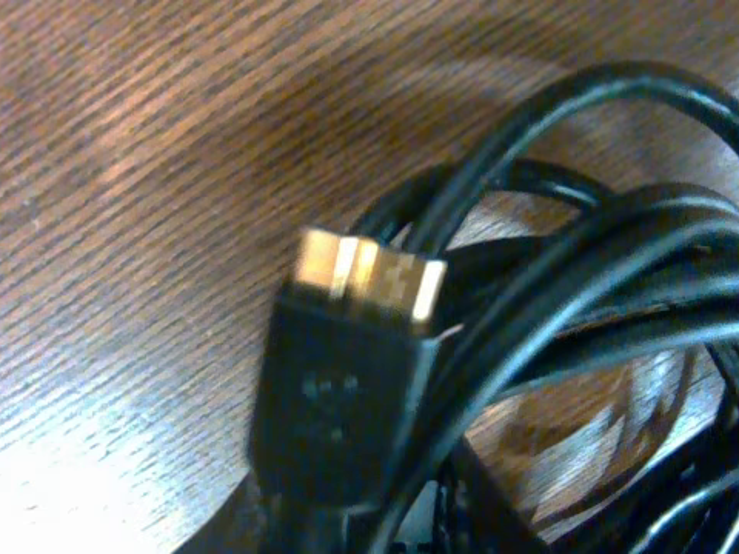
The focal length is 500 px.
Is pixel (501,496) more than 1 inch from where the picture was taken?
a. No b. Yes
b
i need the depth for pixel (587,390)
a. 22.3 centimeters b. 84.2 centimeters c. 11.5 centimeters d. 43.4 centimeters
c
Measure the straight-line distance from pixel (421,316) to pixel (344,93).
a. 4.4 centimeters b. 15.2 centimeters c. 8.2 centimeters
a
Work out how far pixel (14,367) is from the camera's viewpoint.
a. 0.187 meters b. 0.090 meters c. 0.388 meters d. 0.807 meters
b
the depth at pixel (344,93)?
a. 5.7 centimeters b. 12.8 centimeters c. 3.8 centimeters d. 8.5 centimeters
d
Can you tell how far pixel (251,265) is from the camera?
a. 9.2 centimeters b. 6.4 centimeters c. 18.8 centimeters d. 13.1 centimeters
a
